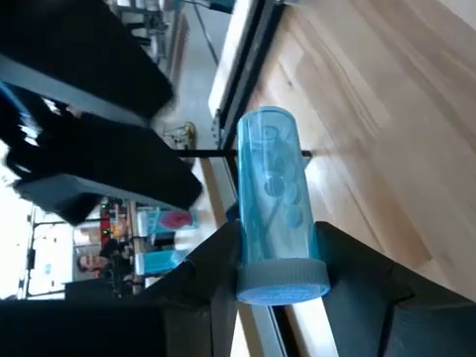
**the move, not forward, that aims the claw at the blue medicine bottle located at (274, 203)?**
0.4 cm left, 1.6 cm up

